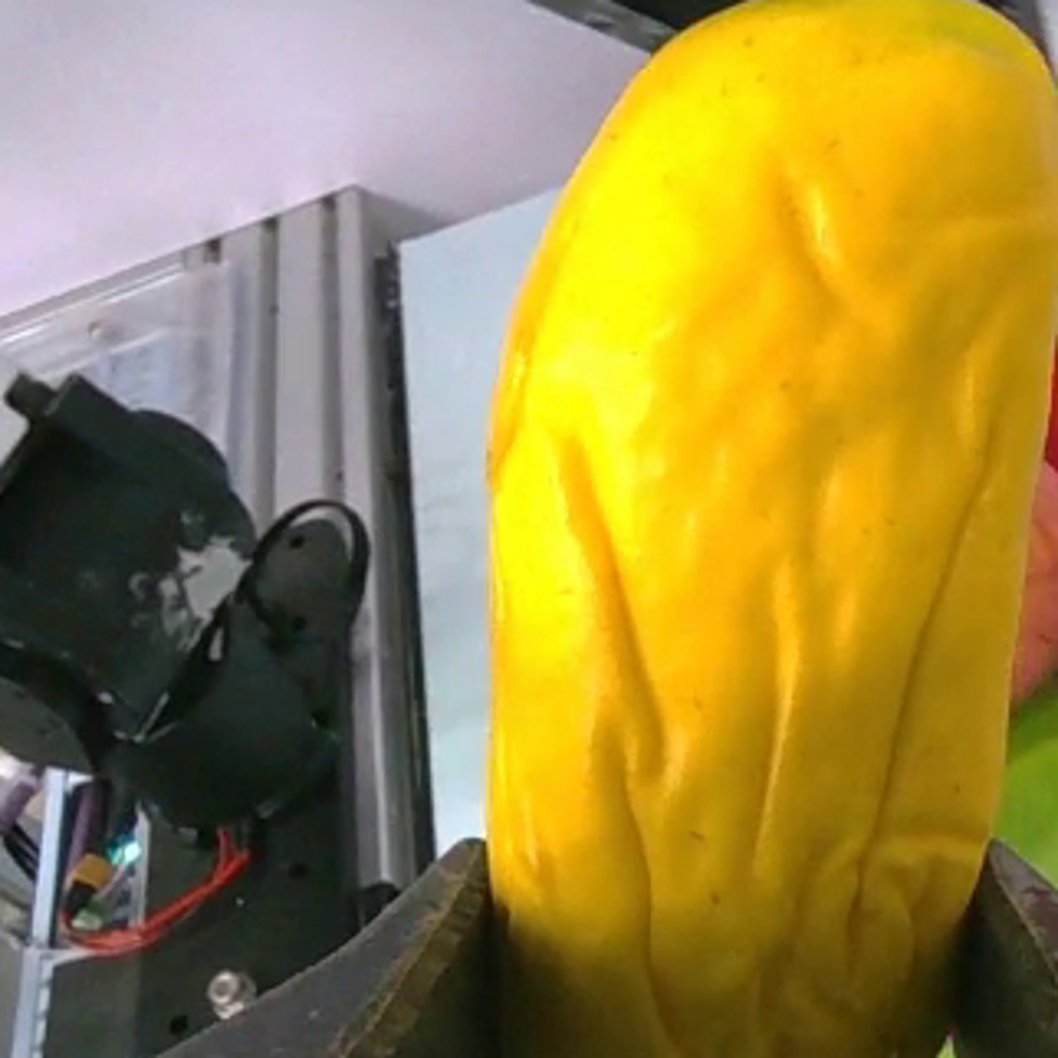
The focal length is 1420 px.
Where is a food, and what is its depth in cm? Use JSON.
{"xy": [773, 379], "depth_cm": 10.4}
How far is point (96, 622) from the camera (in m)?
0.355
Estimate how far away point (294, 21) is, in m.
0.592
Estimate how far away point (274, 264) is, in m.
0.639
